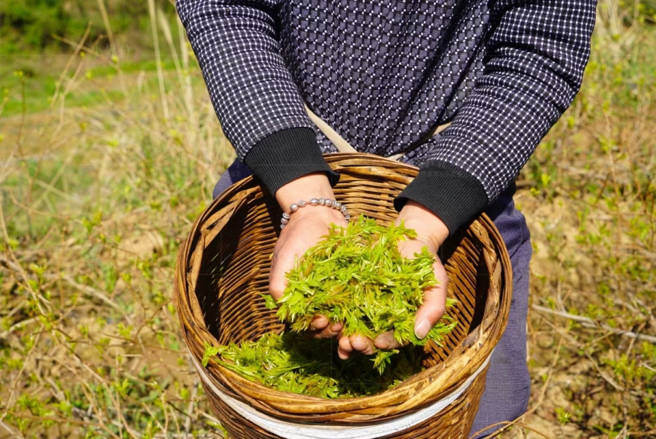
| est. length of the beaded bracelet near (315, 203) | 7.2 centimeters |
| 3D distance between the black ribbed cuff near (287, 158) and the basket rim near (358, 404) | 30.4 centimeters |
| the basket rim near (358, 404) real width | 29.8 centimeters |
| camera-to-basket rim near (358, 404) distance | 70.0 centimeters |
